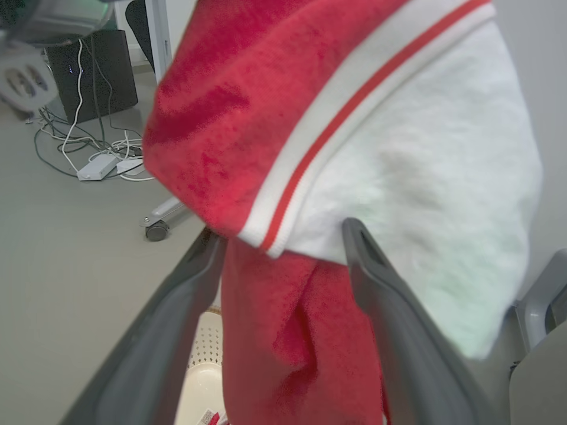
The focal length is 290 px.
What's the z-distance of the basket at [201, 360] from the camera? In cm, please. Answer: 52.5 cm
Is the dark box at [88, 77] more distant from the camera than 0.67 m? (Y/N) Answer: Y
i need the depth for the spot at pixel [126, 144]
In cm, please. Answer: 132.1 cm
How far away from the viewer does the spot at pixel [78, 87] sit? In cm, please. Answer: 147.5 cm
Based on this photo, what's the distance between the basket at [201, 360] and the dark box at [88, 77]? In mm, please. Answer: 1637 mm
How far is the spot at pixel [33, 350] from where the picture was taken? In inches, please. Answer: 21.8 in
